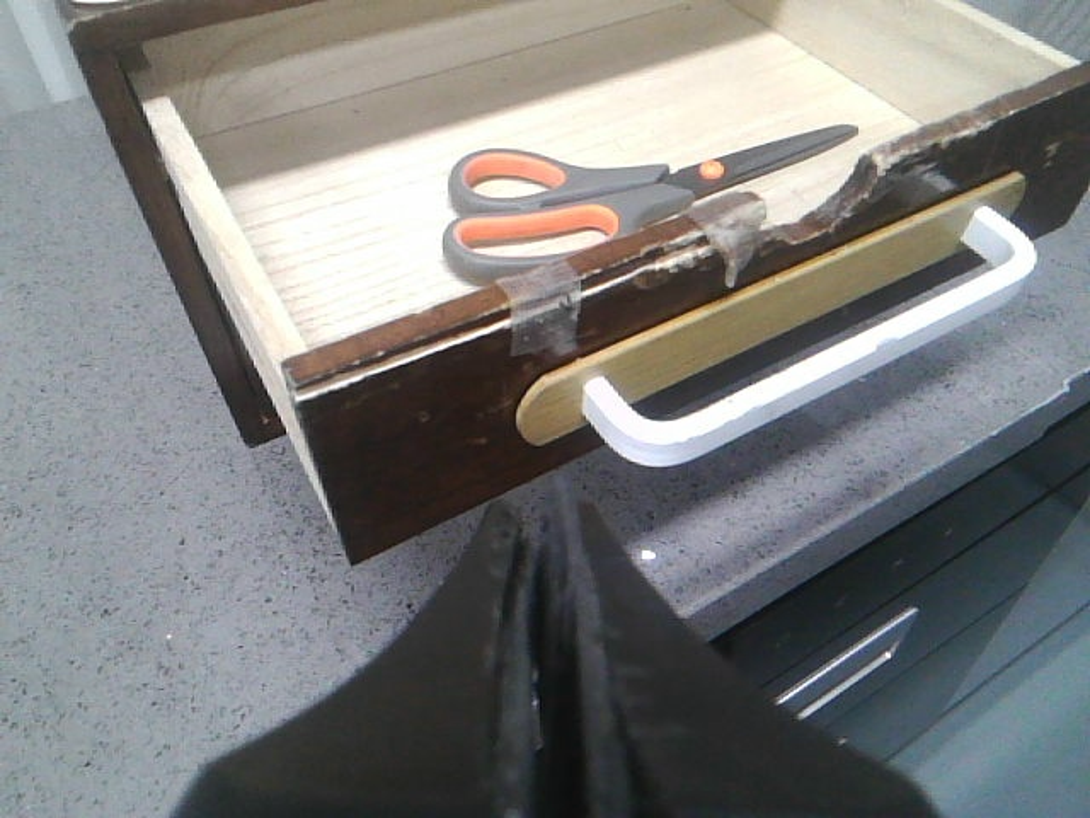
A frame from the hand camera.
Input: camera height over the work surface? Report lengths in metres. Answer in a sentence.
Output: It's 0.313 m up.
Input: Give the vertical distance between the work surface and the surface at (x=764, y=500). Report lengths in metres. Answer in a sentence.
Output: Its height is 0.000 m.
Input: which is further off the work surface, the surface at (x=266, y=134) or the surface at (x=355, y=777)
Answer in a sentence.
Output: The surface at (x=355, y=777) is higher.
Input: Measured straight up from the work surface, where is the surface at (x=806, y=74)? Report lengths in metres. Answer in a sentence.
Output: Its height is 0.119 m.
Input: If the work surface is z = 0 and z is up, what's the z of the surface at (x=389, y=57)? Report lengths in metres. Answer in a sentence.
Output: It's 0.139 m up.
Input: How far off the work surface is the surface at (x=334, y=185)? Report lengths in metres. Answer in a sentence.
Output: Its height is 0.121 m.
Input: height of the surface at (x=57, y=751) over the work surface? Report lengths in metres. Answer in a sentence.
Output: Its height is 0.000 m.
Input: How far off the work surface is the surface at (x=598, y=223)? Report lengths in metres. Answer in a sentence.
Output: Its height is 0.120 m.
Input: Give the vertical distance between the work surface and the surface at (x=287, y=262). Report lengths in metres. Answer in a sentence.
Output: It's 0.118 m up.
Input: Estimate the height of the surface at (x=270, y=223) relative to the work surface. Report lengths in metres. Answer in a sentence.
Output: Its height is 0.119 m.
